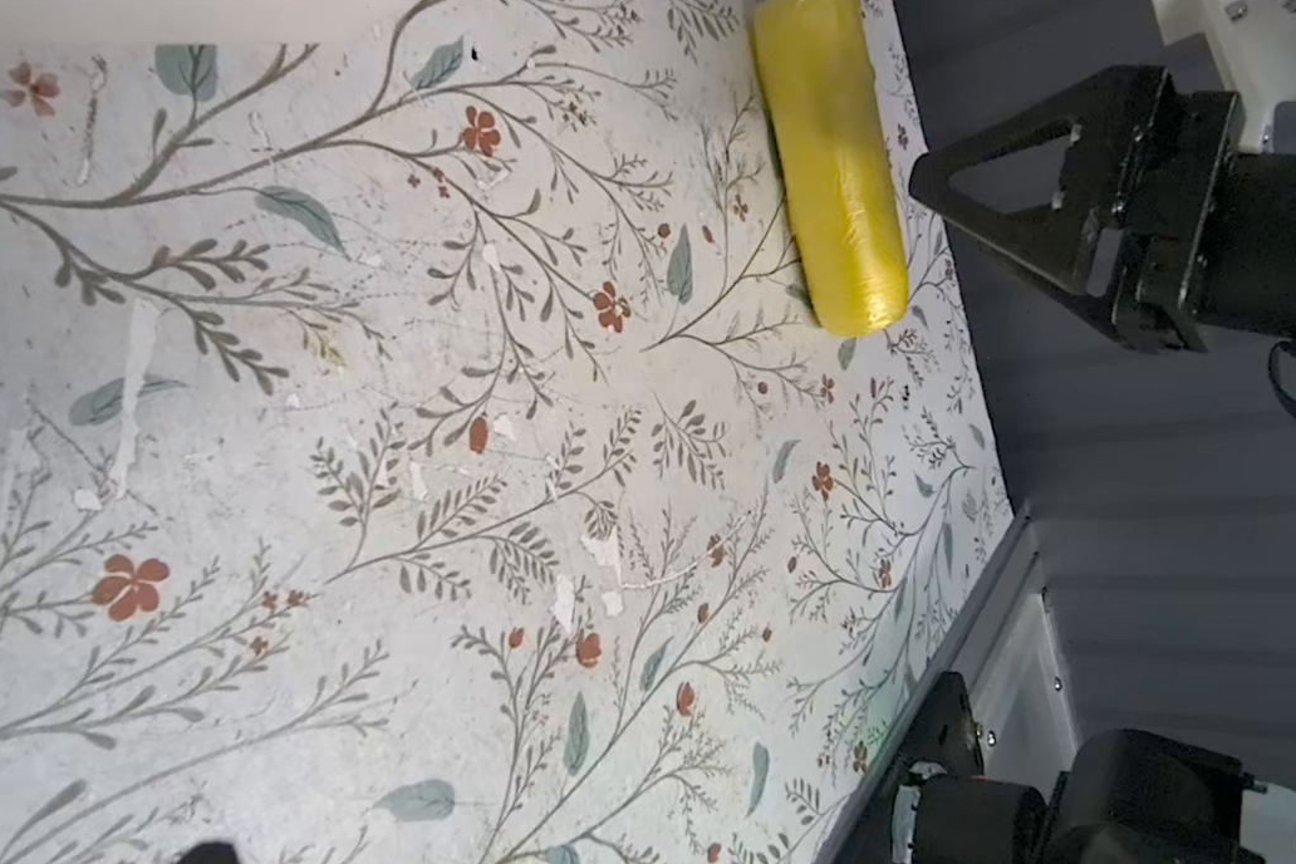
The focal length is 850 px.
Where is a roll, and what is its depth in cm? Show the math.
Pixel: (810, 23)
Edges: (781, 165), (885, 146)
Size in the image = √((885 - 781)² + (165 - 146)²) = 106 px
True size ≈ 4.9 cm
Distance from the camera = focal length · true size / size in the image = 850 · 4.9 / 106 = 39.3 cm
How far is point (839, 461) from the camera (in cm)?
43.6
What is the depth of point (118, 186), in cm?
19.0
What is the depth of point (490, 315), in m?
0.27
